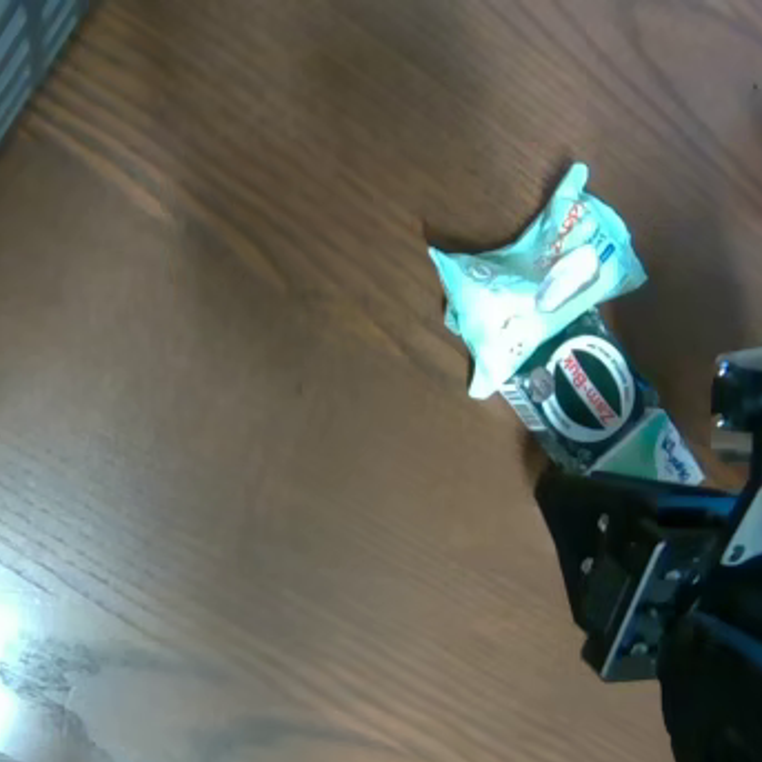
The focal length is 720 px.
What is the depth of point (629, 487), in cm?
29.0
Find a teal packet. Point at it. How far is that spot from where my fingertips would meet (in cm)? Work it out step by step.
Where the fingertips would meet: pixel (301, 657), depth ~ 9.5 cm
Teal packet: pixel (520, 287), depth ~ 35.1 cm
Forward = object depth - fingertip depth = 35.1 - 9.5 = 25.6 cm
Right of the fingertips ~ 10.4 cm
Down from the fingertips ~ -8.9 cm
Distance = sqrt(forward**2 + right**2 + down**2) = sqrt(25.6**2 + 10.4**2 + (-8.9)**2) = 29.0 cm
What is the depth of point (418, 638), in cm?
37.9
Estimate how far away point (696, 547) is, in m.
0.256
